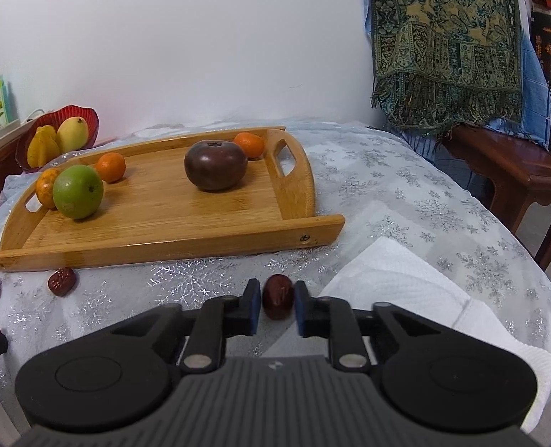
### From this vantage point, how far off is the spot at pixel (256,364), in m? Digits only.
0.057

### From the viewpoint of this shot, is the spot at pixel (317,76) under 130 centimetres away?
Yes

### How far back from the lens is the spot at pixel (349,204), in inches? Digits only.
10.4

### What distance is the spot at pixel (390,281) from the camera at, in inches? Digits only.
6.8

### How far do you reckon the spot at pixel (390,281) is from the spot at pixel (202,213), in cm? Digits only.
17.2

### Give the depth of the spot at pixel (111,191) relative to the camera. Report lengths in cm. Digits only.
28.3

